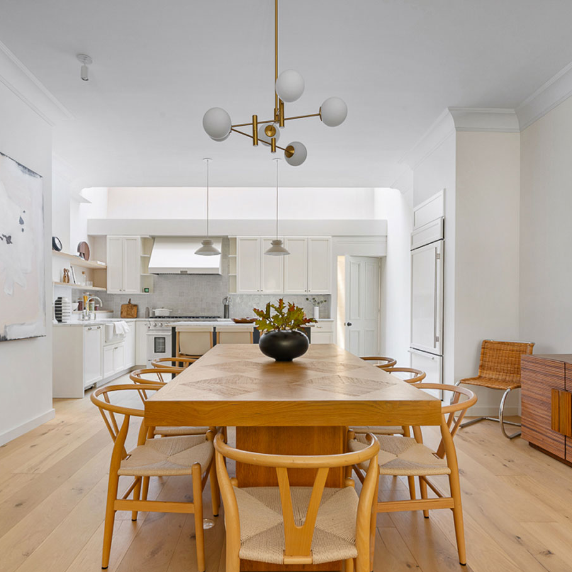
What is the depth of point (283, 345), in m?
2.553
